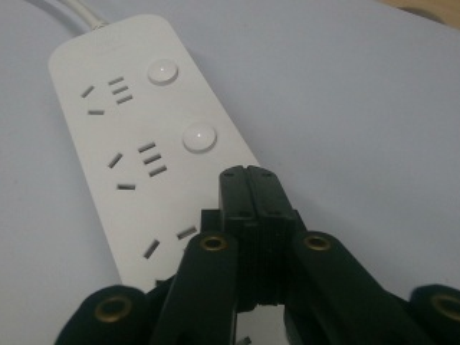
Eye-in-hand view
**Question:** how far and which way, in camera directions (left/right, up/down, forward/back), is the round button located at 163,68 from the power strip located at 157,138?
A) right by 0.0cm, then down by 3.5cm, then forward by 1.5cm
B) right by 0.0cm, then up by 3.5cm, then forward by 1.5cm
**Answer:** B)

**Question:** For grasp planning: is the width of the round button more than 3cm?
A) No
B) Yes
**Answer:** A)

